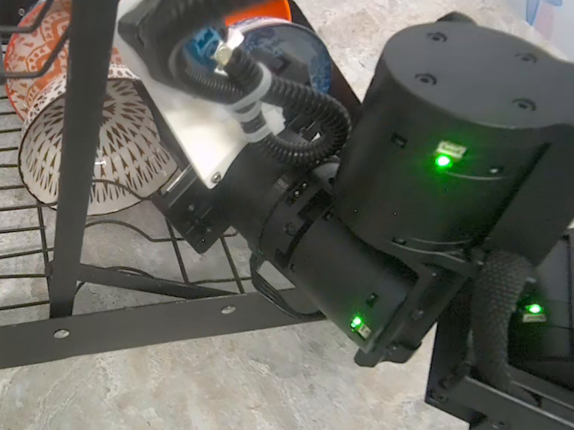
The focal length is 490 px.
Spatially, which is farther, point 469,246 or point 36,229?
point 36,229

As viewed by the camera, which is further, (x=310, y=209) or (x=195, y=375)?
(x=195, y=375)

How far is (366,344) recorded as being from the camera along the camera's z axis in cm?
23.5

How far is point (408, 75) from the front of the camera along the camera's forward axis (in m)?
0.177

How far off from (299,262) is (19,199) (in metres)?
0.218

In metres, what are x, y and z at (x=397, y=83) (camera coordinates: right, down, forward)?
(0.031, -0.039, 0.174)

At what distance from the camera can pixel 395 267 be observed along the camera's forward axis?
0.225 metres

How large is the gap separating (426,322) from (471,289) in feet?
0.079

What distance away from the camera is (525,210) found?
7.56 inches

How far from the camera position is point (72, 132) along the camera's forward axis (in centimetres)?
14.5

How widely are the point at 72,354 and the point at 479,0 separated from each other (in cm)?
72.7

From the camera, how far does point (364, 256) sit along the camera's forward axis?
227mm

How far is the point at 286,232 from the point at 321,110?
56 millimetres

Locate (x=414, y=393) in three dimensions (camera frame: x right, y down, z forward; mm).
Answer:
(80, 115, 376)

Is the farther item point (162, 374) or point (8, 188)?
point (8, 188)

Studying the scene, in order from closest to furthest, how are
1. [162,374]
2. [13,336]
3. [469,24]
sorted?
[469,24] → [13,336] → [162,374]

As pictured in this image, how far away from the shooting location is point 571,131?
17.2cm

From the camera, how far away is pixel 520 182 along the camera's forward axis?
18.6cm

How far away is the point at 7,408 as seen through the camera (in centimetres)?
25.1

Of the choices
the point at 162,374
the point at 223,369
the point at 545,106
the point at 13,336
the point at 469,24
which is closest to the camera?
the point at 545,106

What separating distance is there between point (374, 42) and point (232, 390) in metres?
0.449

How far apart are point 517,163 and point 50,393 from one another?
9.86 inches

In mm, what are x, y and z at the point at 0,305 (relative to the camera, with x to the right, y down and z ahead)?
(-182, 55, 279)
